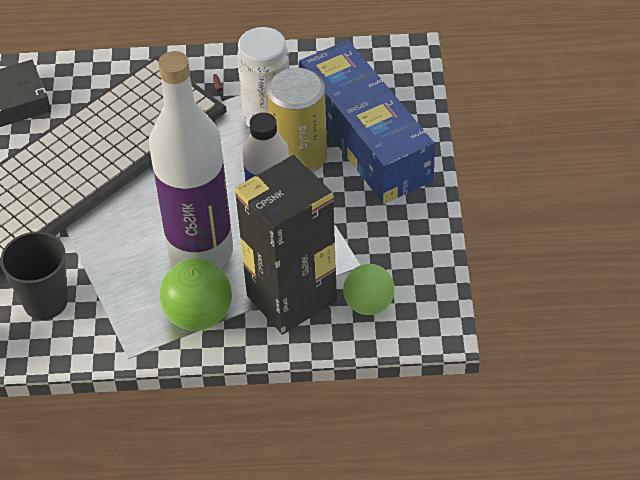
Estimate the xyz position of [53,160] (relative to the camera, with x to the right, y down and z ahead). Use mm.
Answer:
(-319, -95, 1861)

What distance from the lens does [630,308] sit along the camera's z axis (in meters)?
2.759

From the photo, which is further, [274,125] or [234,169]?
[234,169]

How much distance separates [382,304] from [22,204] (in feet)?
1.478

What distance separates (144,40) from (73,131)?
4.462 ft

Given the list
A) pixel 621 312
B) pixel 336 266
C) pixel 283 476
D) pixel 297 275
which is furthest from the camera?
pixel 621 312

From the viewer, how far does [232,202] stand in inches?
72.20

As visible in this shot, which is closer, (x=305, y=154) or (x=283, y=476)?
(x=305, y=154)

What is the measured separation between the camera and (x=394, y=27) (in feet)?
10.580

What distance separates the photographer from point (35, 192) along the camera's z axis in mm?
1830

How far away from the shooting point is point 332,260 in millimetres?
1676

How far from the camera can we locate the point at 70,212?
5.949 ft

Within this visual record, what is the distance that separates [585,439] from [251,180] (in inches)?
46.55

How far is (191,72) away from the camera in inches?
77.67

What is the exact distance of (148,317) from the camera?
68.21 inches

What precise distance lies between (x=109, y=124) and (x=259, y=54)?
0.222 meters

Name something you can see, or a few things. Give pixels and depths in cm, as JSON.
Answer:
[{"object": "box", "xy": [287, 243], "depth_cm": 160.0}, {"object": "can", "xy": [300, 114], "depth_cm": 177.0}]

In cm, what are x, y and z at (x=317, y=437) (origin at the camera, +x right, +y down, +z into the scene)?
(-0.4, 33.2, 261.2)
